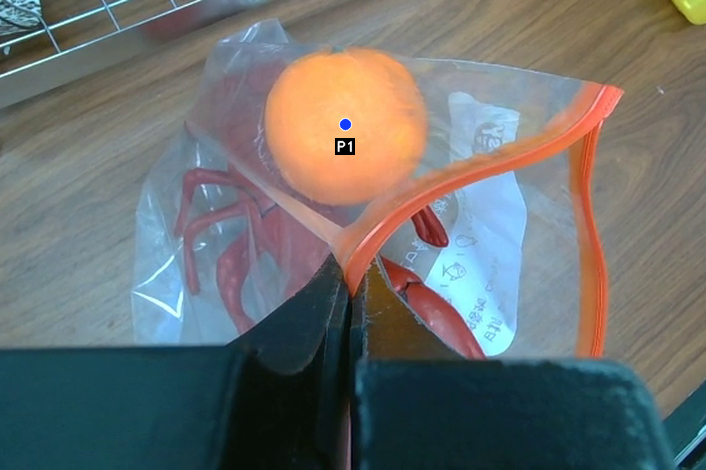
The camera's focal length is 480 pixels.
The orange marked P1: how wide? About 7.2 centimetres
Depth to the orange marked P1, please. About 20.0 centimetres
